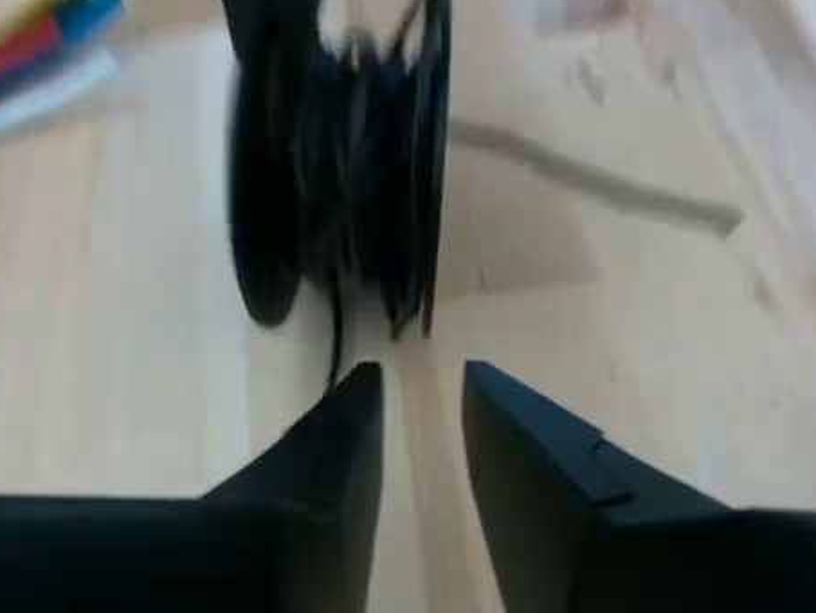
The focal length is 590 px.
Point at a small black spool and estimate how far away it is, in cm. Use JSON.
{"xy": [341, 110], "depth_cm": 11.0}
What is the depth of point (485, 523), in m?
0.085
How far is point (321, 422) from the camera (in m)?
0.078
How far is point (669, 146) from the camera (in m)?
0.157
